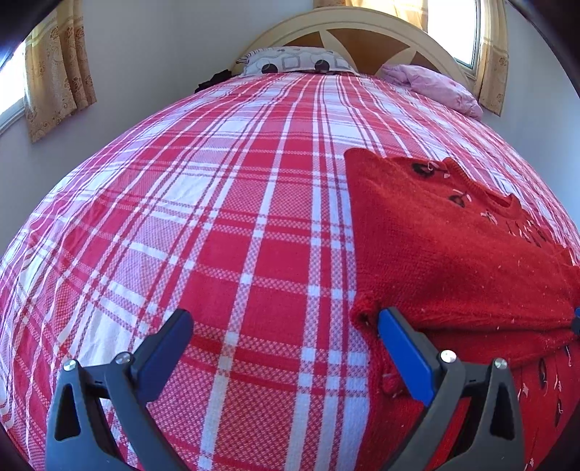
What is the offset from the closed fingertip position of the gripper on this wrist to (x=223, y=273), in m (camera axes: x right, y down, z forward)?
(-0.038, -0.018, 0.006)

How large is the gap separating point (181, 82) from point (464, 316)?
212.7 centimetres

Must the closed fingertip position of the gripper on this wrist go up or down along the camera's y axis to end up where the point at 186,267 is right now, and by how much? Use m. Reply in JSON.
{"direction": "up", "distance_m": 0.021}

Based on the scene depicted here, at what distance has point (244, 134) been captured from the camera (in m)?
0.276

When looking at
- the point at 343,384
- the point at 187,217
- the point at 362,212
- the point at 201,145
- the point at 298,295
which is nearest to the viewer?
the point at 343,384

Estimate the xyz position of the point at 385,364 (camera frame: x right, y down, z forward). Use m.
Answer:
(0.052, 0.060, 0.092)

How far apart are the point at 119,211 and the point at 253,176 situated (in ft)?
0.469

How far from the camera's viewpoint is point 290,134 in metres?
0.269

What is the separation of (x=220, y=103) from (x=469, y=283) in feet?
1.758

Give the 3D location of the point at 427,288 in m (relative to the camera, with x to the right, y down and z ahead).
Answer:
(0.080, 0.023, 0.102)

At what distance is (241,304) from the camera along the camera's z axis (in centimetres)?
12.3

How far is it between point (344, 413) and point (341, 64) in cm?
130.9

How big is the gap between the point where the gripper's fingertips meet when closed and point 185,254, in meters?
0.076

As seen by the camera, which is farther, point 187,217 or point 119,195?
point 119,195

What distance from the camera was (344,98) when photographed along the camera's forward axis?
47.2 centimetres

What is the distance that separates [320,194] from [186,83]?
1.951 meters

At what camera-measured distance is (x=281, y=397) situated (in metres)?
0.089

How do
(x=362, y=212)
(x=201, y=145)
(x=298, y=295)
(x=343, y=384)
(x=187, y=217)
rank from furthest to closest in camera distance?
1. (x=201, y=145)
2. (x=187, y=217)
3. (x=362, y=212)
4. (x=298, y=295)
5. (x=343, y=384)

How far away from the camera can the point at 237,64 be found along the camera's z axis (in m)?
1.164

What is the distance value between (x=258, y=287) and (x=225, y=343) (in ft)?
0.128

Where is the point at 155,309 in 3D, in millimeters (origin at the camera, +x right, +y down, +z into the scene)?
(-79, 39, 117)

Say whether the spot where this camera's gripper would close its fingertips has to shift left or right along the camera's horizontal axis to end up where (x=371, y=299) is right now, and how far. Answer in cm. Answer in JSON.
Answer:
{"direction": "right", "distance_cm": 4.7}

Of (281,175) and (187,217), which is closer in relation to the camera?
(187,217)

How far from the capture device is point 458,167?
211 mm

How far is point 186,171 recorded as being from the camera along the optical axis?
0.219 meters

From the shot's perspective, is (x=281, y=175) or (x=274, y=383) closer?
(x=274, y=383)

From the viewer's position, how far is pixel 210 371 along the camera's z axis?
0.315 ft
